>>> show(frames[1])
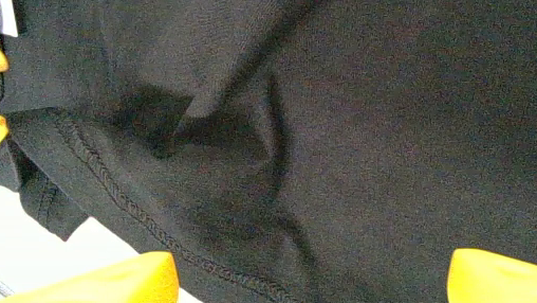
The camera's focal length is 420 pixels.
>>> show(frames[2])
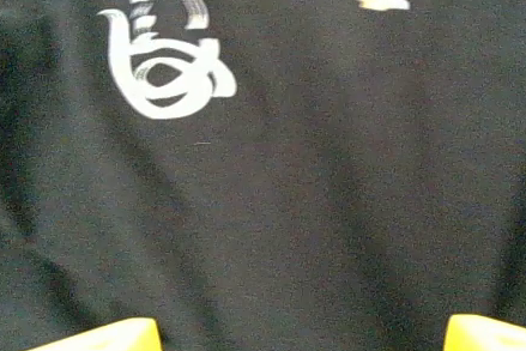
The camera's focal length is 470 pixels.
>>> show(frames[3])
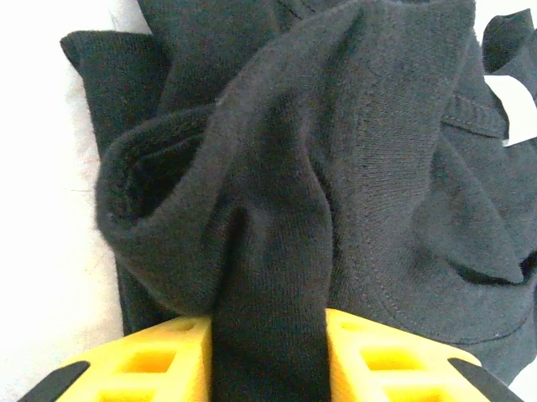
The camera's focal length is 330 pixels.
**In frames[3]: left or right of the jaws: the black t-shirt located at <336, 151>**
Right.

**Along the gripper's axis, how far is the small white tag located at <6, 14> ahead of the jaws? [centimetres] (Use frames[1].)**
Around 19.3 cm.

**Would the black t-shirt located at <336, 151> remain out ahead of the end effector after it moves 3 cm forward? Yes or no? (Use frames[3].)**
No.

